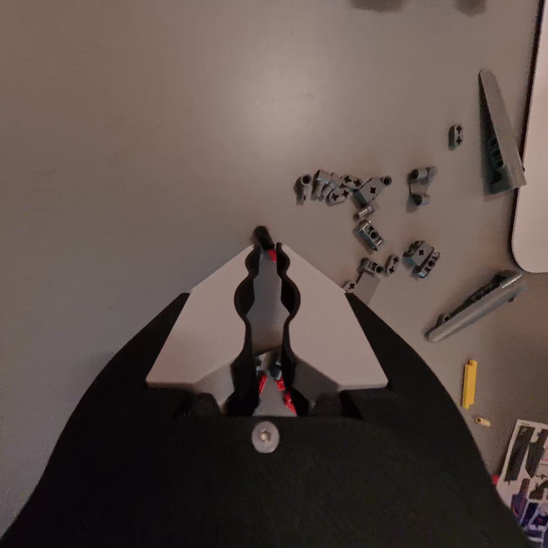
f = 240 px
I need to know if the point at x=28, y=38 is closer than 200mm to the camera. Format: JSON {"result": true}
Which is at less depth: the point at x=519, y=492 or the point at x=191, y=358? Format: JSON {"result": "point at x=191, y=358"}
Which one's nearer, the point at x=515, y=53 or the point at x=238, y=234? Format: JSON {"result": "point at x=238, y=234"}
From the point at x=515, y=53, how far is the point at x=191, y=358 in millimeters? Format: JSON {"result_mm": 290}
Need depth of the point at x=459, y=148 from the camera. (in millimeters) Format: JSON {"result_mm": 178}
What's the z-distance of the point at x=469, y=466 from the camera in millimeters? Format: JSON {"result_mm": 51}
